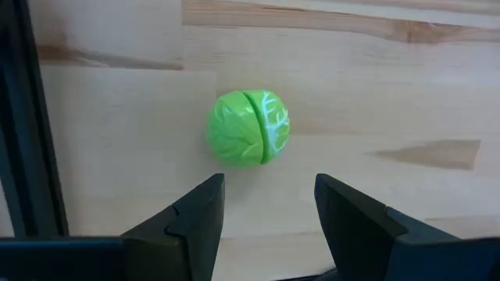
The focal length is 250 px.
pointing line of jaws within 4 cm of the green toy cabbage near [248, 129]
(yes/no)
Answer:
Yes.
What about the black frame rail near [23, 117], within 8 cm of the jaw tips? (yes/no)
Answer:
No.
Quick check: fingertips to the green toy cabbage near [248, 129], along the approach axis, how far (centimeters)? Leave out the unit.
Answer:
4.6
